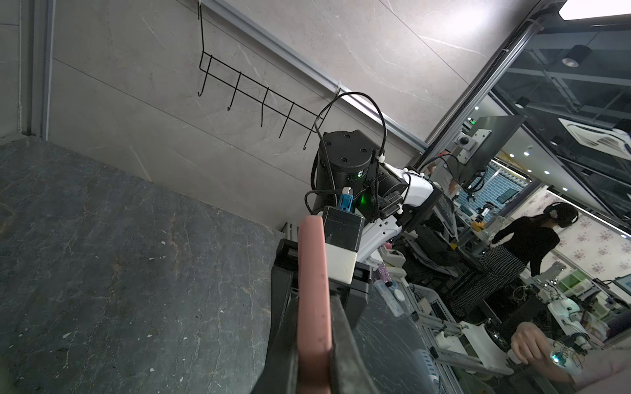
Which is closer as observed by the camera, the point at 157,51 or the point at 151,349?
the point at 151,349

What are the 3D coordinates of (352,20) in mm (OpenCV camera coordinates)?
(95, -394, 559)

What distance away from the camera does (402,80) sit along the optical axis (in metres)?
0.637

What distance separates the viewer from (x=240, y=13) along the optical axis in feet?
1.666

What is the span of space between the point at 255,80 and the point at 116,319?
556 mm

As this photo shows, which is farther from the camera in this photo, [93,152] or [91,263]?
[93,152]

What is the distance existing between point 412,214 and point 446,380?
1.846ft

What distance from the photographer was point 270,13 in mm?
533

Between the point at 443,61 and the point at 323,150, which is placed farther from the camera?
the point at 443,61

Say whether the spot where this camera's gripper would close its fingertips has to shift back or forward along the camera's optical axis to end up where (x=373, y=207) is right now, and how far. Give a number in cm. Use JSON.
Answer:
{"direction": "forward", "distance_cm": 21.3}

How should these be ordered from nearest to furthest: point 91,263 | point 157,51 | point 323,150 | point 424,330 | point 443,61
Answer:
point 323,150
point 91,263
point 157,51
point 443,61
point 424,330

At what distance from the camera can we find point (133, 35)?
52.7 cm

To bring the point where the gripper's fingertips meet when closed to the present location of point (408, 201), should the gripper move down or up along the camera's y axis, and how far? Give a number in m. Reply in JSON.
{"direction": "up", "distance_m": 0.025}

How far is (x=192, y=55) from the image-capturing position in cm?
55.9

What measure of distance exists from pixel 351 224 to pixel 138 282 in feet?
1.591

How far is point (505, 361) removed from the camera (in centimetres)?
84.0

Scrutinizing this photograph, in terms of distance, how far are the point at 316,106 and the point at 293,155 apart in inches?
6.35

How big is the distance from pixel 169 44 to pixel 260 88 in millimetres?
232

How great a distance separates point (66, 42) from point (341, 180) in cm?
74.3

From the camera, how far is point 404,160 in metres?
0.762

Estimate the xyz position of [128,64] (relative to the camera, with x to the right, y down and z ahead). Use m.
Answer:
(-0.469, -0.287, 0.553)

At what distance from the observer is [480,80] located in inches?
25.32

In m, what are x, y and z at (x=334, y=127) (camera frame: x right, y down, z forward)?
(0.060, -0.172, 0.679)

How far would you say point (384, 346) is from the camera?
62.8cm

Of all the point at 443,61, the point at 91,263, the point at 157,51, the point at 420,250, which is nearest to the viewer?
the point at 91,263

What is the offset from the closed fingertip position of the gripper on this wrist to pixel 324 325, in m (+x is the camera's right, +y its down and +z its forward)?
(0.004, -0.007, -0.019)

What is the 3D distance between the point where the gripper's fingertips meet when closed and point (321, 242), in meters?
0.028
